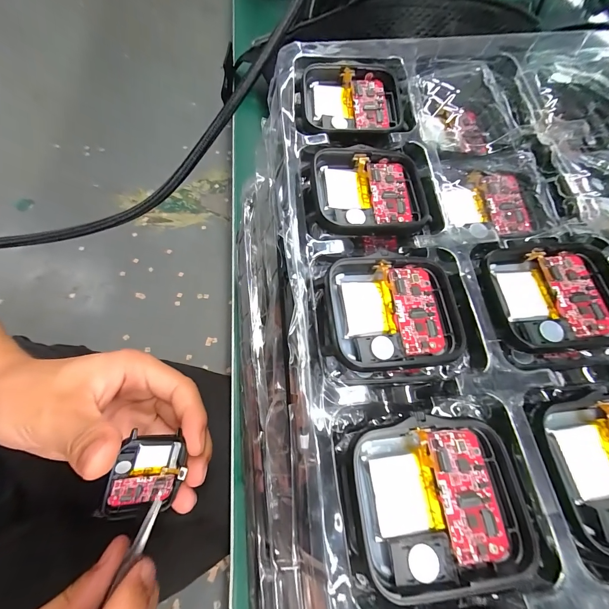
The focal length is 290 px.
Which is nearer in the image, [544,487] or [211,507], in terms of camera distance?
[544,487]

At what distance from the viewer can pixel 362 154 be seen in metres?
0.119

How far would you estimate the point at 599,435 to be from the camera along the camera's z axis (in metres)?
0.085

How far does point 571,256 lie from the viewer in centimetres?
10.6

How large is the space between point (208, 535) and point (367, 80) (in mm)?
354

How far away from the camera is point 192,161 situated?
0.472ft

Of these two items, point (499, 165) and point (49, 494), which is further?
point (49, 494)

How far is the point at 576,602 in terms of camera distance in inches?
2.63

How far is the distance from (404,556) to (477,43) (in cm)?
20.9

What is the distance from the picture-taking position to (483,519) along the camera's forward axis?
7.6 cm

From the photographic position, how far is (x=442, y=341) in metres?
0.096

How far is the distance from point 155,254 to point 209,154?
48.1 centimetres

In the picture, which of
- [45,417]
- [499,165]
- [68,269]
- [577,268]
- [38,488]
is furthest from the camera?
[68,269]

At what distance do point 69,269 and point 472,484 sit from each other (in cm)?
123.3

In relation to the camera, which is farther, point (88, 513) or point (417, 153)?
point (88, 513)

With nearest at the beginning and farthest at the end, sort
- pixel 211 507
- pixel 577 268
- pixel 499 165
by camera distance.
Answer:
pixel 577 268, pixel 499 165, pixel 211 507

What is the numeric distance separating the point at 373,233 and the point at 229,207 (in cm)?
110.8

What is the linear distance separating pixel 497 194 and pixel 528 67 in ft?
0.246

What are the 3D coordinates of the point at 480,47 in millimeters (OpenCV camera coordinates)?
(85, -125, 142)

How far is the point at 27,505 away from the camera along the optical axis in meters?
0.266

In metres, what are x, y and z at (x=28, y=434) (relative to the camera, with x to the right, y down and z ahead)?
(-0.149, 0.070, 0.158)

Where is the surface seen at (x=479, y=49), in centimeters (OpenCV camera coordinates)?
(8.4, -12.3, 14.1)

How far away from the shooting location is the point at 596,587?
68 millimetres
